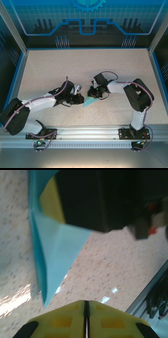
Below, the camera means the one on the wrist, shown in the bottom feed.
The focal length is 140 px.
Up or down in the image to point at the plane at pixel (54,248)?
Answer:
Up.
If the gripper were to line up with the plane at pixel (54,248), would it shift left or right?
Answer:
Left.
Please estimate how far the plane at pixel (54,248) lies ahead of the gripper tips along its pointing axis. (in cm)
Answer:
Approx. 7.0 cm.
